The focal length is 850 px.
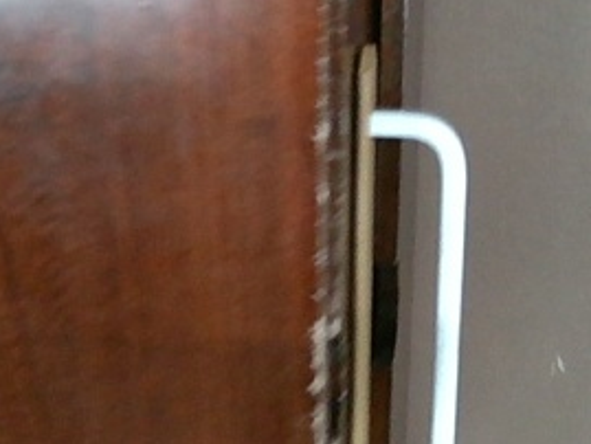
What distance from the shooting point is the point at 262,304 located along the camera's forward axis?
0.23 m

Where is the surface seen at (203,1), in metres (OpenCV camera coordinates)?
(-0.023, -0.056, 0.215)

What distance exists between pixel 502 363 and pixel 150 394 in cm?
24.4

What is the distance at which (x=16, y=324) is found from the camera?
24.9 cm

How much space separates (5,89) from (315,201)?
90 mm

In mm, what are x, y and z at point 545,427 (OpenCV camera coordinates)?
(130, 106, 441)

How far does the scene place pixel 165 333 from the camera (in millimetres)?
239

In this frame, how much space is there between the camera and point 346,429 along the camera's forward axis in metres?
0.26

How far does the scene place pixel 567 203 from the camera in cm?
41.2

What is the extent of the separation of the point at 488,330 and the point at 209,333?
23.5 centimetres

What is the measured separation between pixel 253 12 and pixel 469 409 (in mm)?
298

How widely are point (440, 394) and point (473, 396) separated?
0.17 m

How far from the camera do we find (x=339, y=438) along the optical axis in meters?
0.25

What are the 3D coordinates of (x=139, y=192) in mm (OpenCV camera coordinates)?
(-42, -8, 231)

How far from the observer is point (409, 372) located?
0.45m

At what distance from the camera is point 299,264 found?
226 mm

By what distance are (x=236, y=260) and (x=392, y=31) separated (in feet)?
0.43

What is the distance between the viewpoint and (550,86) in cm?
40.1
